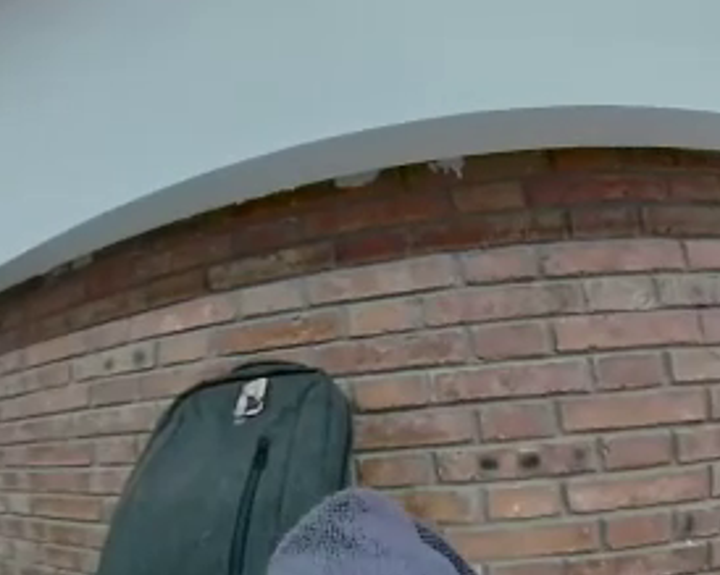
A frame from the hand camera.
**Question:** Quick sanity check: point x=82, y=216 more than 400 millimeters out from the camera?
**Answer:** Yep

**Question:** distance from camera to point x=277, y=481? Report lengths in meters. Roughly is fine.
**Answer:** Close to 0.37 meters.

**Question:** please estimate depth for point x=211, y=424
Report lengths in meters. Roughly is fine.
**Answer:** It's roughly 0.50 meters from the lens.

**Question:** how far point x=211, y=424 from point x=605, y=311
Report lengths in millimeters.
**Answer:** The distance is about 588 millimeters.

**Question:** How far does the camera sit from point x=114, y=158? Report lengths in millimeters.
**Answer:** 655 millimeters or so.

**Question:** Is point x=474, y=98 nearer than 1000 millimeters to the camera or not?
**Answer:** Yep

